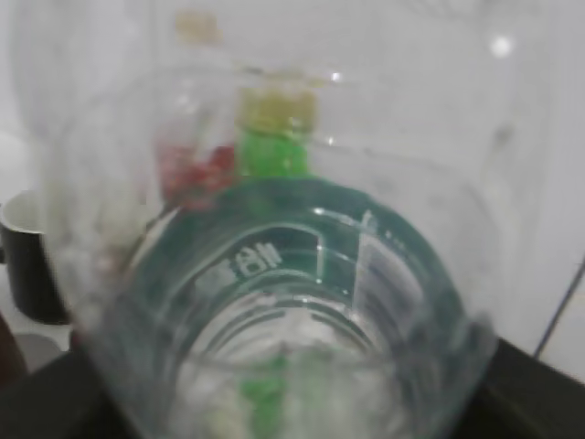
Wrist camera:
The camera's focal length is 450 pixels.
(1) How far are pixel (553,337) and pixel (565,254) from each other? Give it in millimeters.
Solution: 66 mm
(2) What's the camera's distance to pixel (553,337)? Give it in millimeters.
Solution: 312 mm
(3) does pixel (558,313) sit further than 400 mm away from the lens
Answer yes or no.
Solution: no
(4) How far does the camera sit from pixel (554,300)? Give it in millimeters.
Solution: 301 mm
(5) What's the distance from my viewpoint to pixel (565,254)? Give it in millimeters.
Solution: 285 mm
